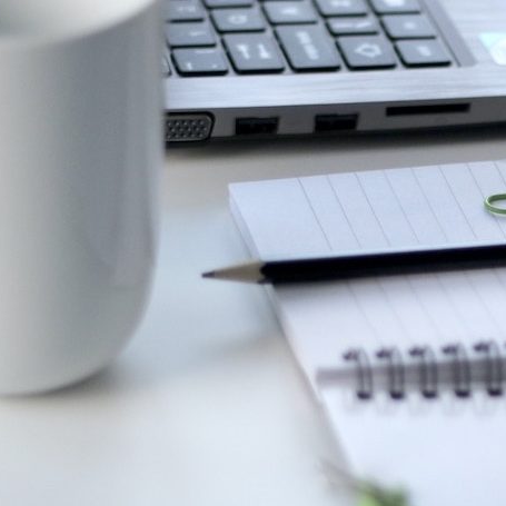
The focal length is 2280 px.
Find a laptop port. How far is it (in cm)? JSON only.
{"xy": [428, 109], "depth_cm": 68.6}
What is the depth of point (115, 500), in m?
0.564
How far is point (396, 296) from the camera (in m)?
0.607
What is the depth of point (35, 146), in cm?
52.5
